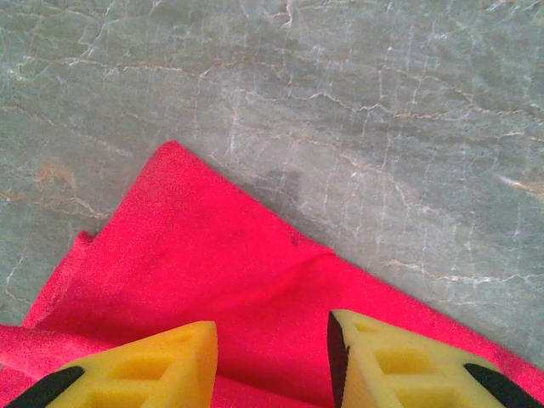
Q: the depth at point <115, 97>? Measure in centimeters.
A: 16.0 centimeters
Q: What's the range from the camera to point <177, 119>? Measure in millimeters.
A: 160 millimeters
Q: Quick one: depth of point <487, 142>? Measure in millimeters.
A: 160 millimeters
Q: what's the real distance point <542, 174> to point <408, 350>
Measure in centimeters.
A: 14.6 centimeters
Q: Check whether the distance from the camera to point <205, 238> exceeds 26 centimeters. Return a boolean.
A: False
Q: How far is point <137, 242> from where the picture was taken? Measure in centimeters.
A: 14.1 centimeters
